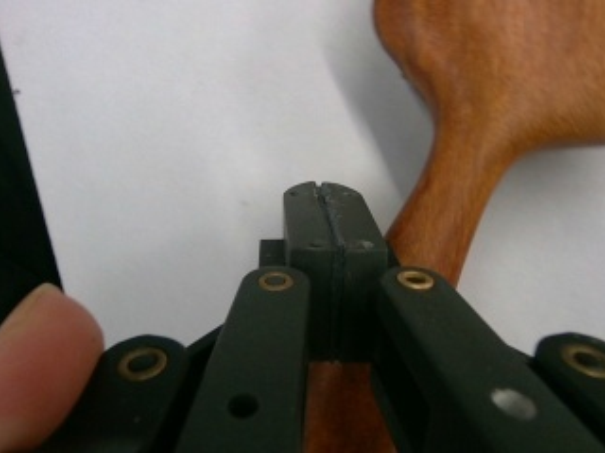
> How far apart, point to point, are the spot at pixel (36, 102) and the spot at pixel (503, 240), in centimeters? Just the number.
15.5
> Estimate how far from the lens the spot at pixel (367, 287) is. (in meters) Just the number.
0.084
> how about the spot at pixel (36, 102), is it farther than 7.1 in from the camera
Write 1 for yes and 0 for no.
0
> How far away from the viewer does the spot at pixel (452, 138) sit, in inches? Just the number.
3.8
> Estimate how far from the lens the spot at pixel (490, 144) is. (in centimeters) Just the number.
9.5
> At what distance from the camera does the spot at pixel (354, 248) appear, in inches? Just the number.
3.3
